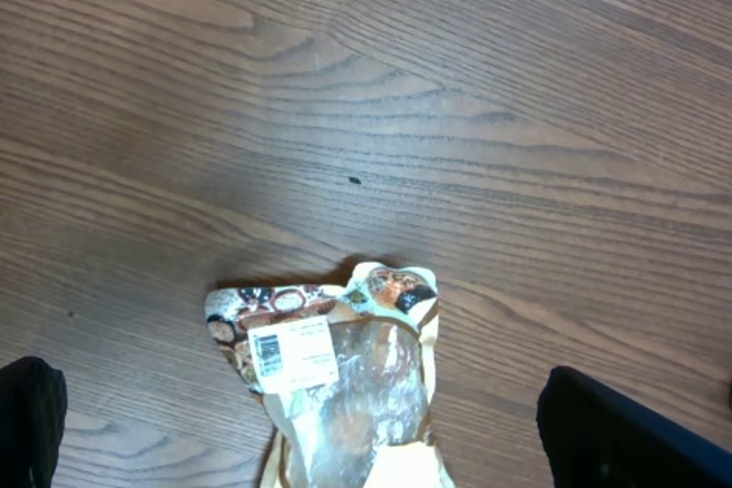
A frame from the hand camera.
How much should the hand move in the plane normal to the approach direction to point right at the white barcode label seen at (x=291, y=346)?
left 0.005 meters, down 0.137 meters
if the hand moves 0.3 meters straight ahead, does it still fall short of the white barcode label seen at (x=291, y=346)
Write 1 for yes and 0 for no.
0
